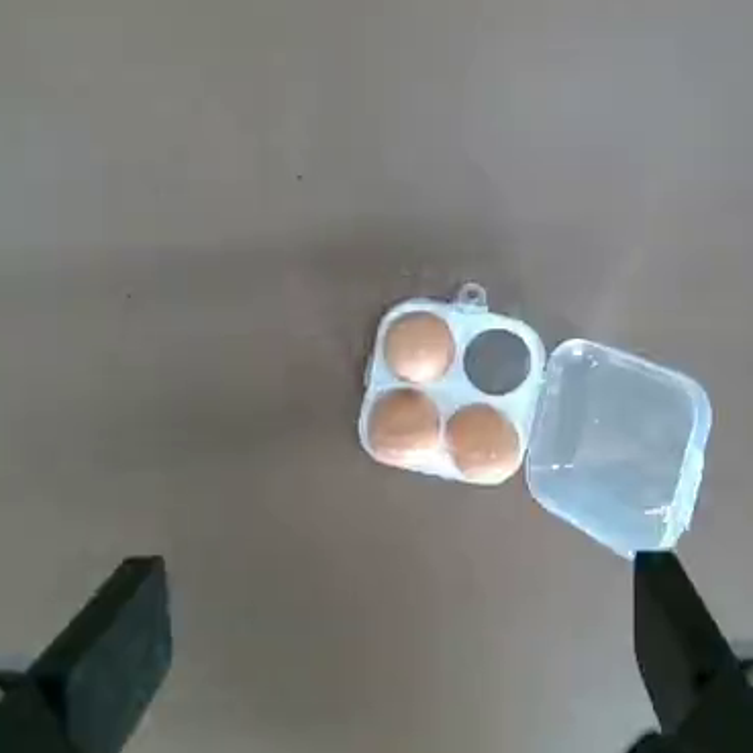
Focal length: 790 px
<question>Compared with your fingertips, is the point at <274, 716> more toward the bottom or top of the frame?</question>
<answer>The point at <274, 716> is closer to the bottom edge than the fingertips.</answer>
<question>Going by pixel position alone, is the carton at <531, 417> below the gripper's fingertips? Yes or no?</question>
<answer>No.</answer>
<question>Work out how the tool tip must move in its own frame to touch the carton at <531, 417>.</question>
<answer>The gripper should go 0.054 metres right, 0.059 metres down and 0.297 metres forward.</answer>
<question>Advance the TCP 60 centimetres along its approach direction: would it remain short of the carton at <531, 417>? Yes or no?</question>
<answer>no</answer>
